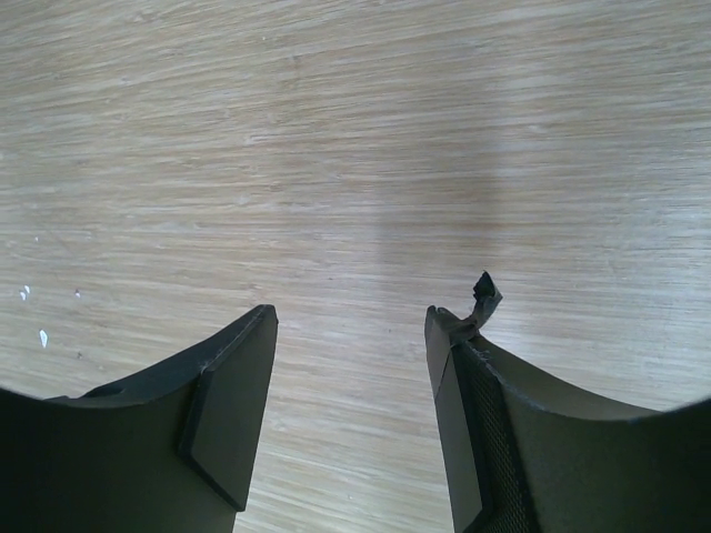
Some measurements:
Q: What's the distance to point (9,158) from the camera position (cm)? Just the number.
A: 34.5
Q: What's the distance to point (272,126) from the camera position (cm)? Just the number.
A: 24.8
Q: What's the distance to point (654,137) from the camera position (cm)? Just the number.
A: 17.9
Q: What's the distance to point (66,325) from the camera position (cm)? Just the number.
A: 36.1
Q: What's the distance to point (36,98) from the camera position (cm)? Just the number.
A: 32.0
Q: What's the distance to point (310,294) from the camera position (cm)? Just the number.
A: 26.1
